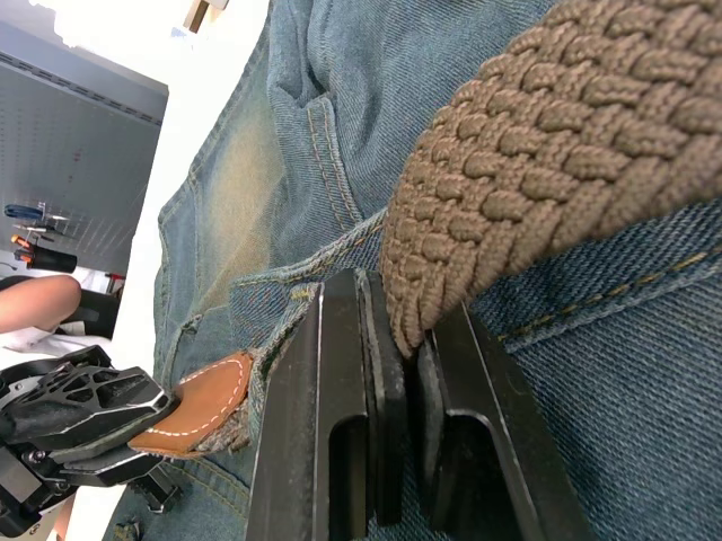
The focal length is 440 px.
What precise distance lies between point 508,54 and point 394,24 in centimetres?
10.1

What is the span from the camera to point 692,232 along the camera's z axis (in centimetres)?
7.3

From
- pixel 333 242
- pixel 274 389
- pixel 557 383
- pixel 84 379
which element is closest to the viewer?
pixel 274 389

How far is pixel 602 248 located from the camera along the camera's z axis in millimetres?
81

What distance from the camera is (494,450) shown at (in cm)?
5.5

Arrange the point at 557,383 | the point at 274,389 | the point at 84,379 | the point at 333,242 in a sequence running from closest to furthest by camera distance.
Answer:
the point at 274,389
the point at 557,383
the point at 333,242
the point at 84,379

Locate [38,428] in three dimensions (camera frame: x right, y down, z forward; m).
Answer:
(-0.121, 0.061, 0.165)

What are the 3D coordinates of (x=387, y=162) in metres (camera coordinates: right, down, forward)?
(0.007, -0.031, 0.134)

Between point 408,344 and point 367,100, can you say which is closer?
point 408,344

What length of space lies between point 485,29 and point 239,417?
0.135 m

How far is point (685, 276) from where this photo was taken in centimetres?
7.3

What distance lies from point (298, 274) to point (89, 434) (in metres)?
0.103

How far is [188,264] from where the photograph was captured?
1.089 feet

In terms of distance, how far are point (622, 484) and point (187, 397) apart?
14.4cm

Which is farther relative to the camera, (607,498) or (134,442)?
(134,442)

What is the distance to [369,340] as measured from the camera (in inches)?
2.61

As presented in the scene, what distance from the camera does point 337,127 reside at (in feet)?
0.527

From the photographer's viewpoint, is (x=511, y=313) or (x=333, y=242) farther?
(x=333, y=242)

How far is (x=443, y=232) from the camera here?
2.54 inches

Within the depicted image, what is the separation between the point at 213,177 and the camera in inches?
13.24

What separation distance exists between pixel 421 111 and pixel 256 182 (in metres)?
0.143

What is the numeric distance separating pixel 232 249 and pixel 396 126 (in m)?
0.147

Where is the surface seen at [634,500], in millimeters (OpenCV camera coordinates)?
(44, 38, 72)
